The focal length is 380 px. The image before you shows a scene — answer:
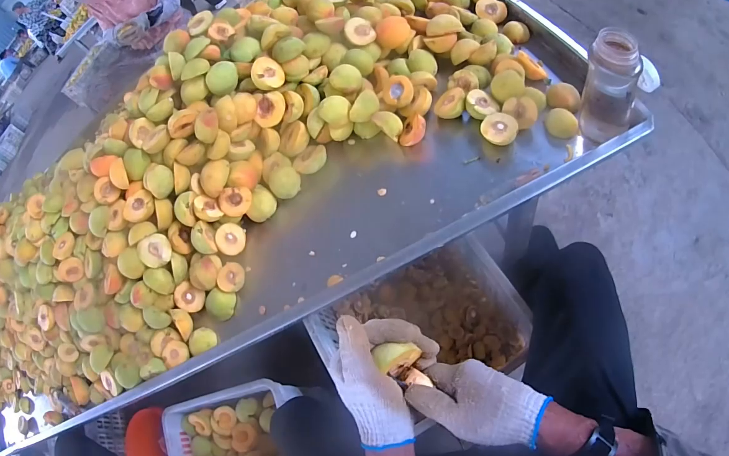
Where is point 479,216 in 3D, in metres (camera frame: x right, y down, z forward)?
(0.157, -0.017, 0.512)

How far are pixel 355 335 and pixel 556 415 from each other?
213 mm

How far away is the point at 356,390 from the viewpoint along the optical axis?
0.338 m

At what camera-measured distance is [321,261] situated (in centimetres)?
63.6

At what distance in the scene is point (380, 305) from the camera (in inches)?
37.02

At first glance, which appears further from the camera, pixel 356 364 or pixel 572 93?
pixel 572 93

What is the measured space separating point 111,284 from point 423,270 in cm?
70.7

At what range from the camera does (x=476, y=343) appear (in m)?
0.776

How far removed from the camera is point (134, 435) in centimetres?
81.5

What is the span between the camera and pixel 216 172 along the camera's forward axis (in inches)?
25.82

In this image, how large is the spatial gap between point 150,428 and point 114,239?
0.564 meters

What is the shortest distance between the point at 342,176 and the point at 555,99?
0.422 m

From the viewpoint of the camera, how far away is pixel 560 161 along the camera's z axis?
576mm

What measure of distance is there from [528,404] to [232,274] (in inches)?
20.82

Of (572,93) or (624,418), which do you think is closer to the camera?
(624,418)

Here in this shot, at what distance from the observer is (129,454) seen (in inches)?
31.31

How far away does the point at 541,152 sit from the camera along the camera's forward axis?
23.42 inches

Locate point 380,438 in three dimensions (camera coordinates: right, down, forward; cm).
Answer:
(1.6, 20.2, 32.9)

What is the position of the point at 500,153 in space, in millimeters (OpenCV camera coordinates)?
(232, -131, 623)

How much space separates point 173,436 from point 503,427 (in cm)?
81.2
